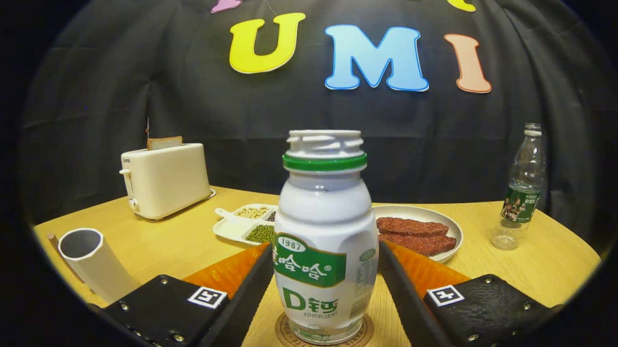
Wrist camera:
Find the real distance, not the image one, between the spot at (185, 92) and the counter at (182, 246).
Approx. 85.7 cm

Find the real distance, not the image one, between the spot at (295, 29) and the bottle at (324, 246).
Approx. 87.7 cm

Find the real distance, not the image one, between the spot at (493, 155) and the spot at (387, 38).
Approx. 62.2 cm

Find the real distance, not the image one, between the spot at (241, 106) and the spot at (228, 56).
Approx. 29.3 cm

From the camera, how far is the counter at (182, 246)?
Approx. 29.7 cm

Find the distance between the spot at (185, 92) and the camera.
Approx. 81.0 cm

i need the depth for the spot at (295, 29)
Approx. 63.8 cm

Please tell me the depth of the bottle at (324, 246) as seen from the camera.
Approx. 8.6 cm

